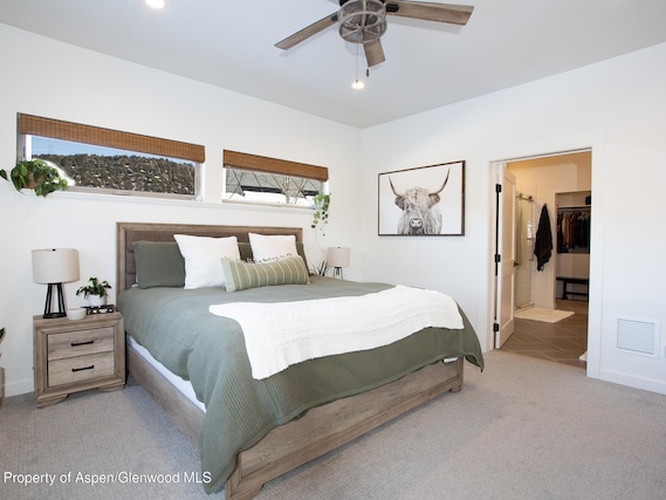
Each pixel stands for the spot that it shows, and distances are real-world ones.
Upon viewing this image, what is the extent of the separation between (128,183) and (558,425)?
384 centimetres

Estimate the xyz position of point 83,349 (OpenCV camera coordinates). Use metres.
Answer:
(-1.77, 0.71, 2.56)

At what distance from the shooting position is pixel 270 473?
1.65 meters

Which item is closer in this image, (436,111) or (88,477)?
(88,477)

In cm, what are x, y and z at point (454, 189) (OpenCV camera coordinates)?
(136, -68, 407)

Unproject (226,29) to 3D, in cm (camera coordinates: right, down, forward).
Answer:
(-78, -162, 266)

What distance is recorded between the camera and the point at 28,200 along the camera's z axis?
2.71 metres

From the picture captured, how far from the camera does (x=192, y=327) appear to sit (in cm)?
183

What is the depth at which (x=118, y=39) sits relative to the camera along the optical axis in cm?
278

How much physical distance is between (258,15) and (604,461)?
3.40m

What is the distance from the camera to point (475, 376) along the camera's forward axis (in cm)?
313

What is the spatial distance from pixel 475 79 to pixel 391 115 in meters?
1.22

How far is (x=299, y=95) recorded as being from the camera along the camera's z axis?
3873 mm

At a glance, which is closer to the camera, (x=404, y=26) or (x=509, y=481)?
(x=509, y=481)

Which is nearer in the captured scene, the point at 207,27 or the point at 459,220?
the point at 207,27

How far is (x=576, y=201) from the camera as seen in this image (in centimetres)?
721

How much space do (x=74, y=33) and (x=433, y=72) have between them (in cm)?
292

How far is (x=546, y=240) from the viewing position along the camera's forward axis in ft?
20.5

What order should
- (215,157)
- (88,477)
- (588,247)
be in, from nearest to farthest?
(88,477)
(215,157)
(588,247)

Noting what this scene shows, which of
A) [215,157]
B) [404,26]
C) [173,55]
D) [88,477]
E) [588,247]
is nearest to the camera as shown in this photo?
[88,477]

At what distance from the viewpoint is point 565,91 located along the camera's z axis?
3.29 meters

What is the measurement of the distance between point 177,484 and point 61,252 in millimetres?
1797

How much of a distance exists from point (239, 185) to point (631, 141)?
11.9ft
